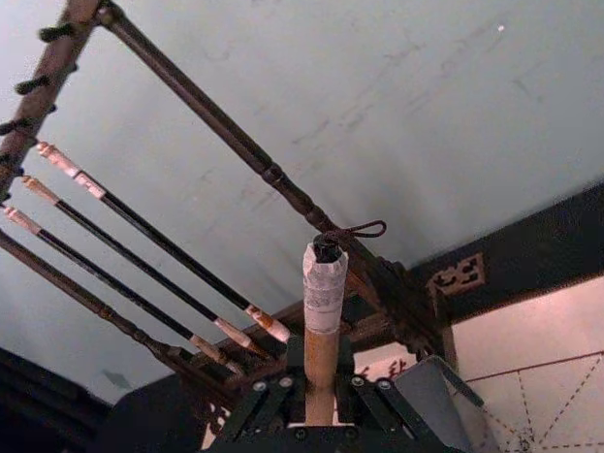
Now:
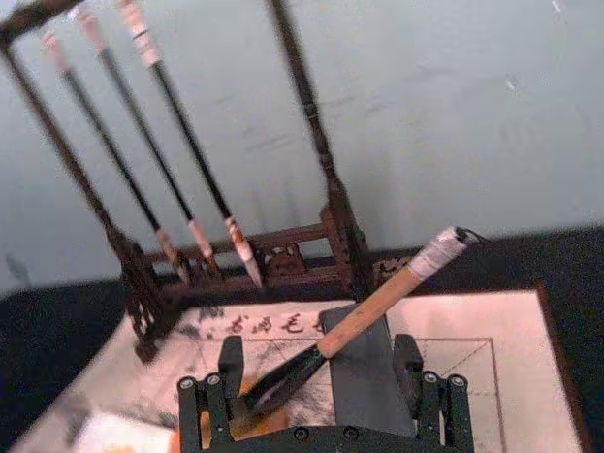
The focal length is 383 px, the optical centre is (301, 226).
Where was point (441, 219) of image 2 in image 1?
[487, 203]
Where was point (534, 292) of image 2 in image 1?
out of view
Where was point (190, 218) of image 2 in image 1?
[213, 319]
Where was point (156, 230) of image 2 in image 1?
[189, 338]
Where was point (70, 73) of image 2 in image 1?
[44, 231]
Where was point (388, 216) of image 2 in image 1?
[425, 221]
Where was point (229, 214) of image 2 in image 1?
[247, 304]
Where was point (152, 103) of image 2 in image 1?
[148, 204]
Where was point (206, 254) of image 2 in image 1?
[245, 344]
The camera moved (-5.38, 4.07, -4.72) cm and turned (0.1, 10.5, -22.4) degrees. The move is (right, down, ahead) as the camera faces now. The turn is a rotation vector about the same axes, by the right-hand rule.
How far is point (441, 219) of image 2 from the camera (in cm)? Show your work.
Same point in image 1: (487, 203)
Lens distortion: small
With the camera's turn undone = (487, 203) rotated by (-0.1, -10.5, 22.4) degrees = (403, 260)
Shift in y = 260 - 219 = 41 px
Pixels from centre = 260 - 226 = 34 px
Depth = (focal length · move down - pixels from centre · move ahead) / shift = (383 · 4.07 - 34 · (-4.72)) / 41 = (1558.81 - (-160.48)) / 41 = 1719.29 / 41 = 41.9 cm
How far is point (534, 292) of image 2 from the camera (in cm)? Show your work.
Same point in image 1: out of view, so can't triangulate
Estimated depth ≈ 31.9 cm
